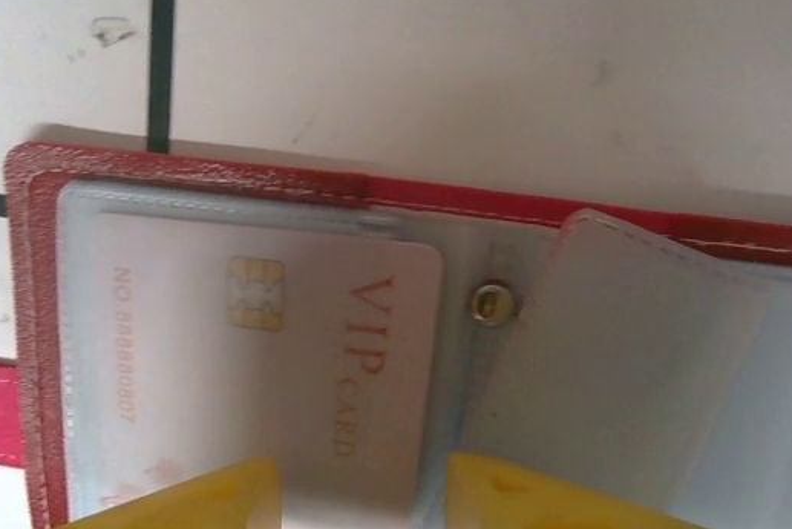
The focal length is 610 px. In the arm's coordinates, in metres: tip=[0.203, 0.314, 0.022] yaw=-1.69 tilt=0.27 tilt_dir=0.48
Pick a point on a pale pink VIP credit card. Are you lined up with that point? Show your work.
Pale pink VIP credit card: at (319, 336)
Going straight down, the gripper lands at: (366, 474)
Offset right in the picture ≈ -0.007 m
Offset up in the picture ≈ 0.023 m
Picture right, in the arm's axes = (cos(yaw), sin(yaw)) = (cos(-1.69), sin(-1.69)) = (-0.119, -0.993)
Picture up, in the arm's axes = (-sin(yaw), cos(yaw)) = (0.993, -0.119)
Move = offset right · picture right + offset up · picture up = -0.007 · (-0.119, -0.993) + 0.023 · (0.993, -0.119) = (0.024, 0.004) m
Goal = tip + move = (0.203, 0.314) + (0.024, 0.004) = (0.227, 0.318) m
Distance to move = √(0.024² + 0.004²) = 0.024 m
Lined up (within 0.02 m)? 0.024 ≥ 0.02, so no
